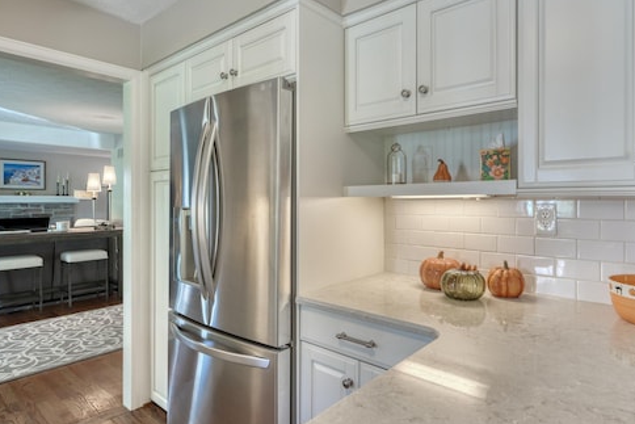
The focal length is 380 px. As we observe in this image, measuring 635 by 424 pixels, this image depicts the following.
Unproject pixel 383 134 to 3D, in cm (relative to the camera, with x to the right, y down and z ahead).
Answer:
(36, -41, 197)

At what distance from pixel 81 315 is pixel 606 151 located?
5125 mm

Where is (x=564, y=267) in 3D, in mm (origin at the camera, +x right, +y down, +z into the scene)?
(1017, 226, 1473)

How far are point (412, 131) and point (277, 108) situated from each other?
0.73 meters

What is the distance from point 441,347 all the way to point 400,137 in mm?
1225

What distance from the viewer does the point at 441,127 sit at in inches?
68.9

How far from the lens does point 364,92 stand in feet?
5.74

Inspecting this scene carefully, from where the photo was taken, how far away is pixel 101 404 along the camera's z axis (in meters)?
2.60

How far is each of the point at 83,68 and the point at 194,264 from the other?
1.40 meters

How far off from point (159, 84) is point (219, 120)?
0.98 meters

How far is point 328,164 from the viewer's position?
1753 millimetres

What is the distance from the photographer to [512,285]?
1.47 meters

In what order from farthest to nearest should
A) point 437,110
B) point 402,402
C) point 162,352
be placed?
point 162,352
point 437,110
point 402,402

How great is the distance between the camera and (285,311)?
1.61 meters

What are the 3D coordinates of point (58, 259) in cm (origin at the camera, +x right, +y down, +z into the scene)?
(-327, 60, 515)

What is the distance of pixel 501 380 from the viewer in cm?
81

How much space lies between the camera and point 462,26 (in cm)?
143

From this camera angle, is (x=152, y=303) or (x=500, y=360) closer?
(x=500, y=360)

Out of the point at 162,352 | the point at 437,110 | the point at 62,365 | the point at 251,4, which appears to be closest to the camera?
the point at 437,110

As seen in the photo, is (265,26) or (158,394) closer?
(265,26)

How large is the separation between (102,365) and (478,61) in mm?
3432

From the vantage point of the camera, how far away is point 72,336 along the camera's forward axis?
12.7ft

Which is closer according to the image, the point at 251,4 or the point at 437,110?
the point at 437,110
